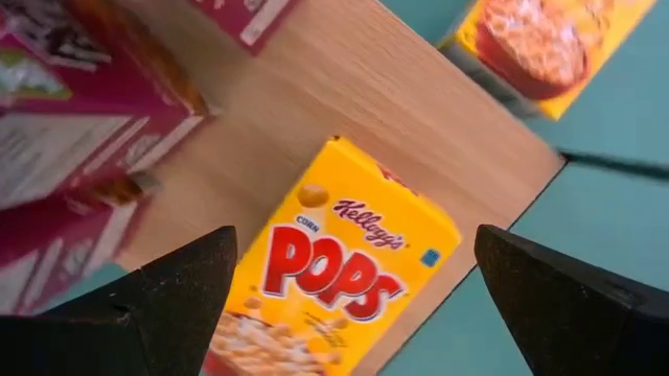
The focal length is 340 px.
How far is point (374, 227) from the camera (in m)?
0.139
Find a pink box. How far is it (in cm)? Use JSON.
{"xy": [64, 231], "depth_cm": 11.9}
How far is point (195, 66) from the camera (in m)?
0.170
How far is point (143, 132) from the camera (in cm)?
11.7
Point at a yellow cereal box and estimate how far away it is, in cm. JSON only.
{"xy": [356, 240], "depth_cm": 14.0}
